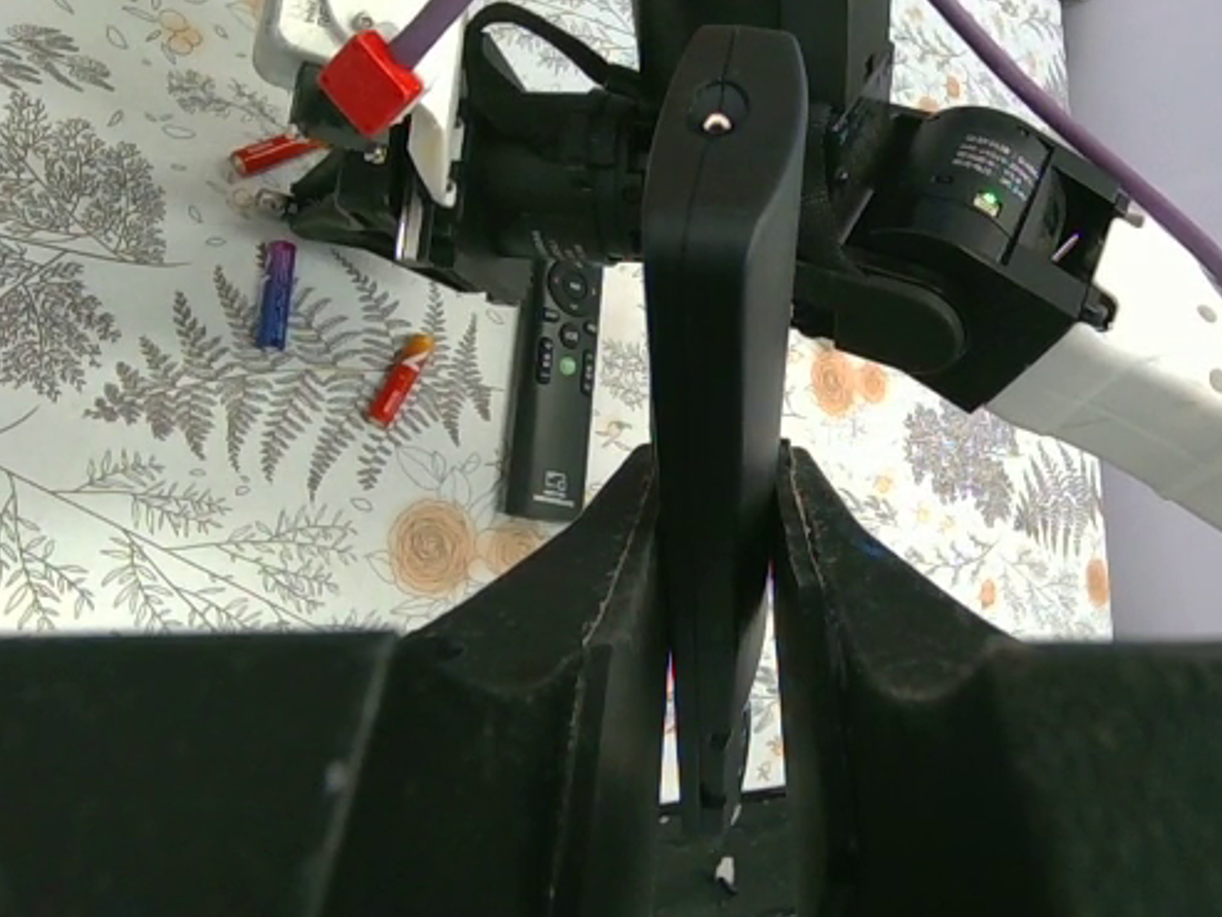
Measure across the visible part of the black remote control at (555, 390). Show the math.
Physical size: about 3.7 cm
Edges: (515, 386), (591, 394)
Apparent size = sqrt((591 - 515)^2 + (394 - 386)^2) = 76 px
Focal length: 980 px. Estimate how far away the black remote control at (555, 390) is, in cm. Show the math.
Distance from the camera = focal length * physical size / apparent size = 980 * 3.7 / 76 = 47.7 cm
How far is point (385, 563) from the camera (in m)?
0.392
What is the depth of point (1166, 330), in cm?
27.7
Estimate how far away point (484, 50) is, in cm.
30.5
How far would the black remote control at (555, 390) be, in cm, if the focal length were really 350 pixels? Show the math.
Distance from the camera = focal length * physical size / apparent size = 350 * 3.7 / 76 = 17.0 cm
